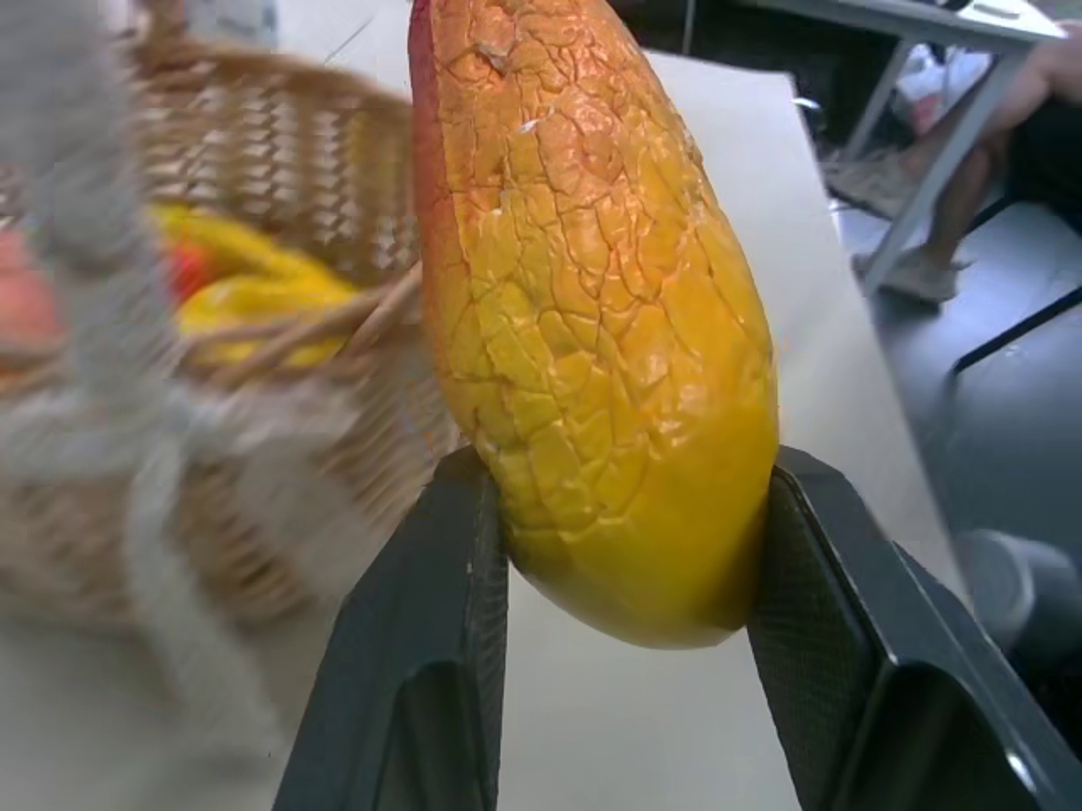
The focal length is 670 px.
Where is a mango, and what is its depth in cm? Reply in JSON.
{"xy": [595, 321], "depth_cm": 7.3}
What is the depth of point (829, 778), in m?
0.066
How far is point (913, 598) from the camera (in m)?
0.062
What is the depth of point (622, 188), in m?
0.078
